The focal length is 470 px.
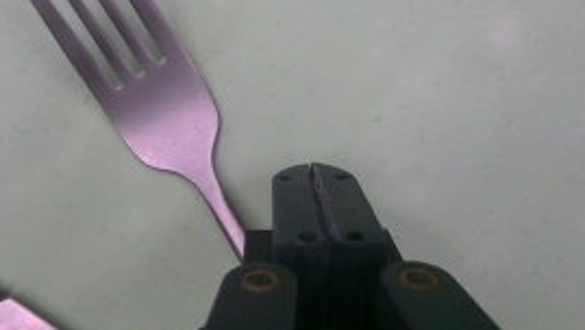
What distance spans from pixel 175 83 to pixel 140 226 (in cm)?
3.6

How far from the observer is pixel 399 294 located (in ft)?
0.219

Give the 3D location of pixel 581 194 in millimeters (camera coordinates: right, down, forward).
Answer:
(71, 7, 118)

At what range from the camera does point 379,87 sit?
119 millimetres

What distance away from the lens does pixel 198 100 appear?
116mm

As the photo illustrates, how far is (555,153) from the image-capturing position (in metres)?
0.119

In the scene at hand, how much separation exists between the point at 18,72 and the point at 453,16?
111 mm

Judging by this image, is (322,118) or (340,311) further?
(322,118)

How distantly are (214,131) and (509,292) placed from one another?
0.082 meters

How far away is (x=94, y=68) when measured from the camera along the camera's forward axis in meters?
0.114

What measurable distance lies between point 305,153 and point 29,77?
0.237 ft

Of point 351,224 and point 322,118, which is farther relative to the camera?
point 322,118

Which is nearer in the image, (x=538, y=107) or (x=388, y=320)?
(x=388, y=320)

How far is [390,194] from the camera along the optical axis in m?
0.117

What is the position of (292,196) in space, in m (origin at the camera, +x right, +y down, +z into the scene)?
(0.000, 0.006, 0.088)

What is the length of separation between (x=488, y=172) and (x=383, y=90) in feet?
0.107

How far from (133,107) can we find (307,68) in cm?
4.4

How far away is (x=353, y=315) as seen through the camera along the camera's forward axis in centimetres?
7.7

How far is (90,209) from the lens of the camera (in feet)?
0.375

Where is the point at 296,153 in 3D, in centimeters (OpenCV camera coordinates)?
(0.1, -0.3, 11.7)

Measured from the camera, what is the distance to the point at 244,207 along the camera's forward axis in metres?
0.116
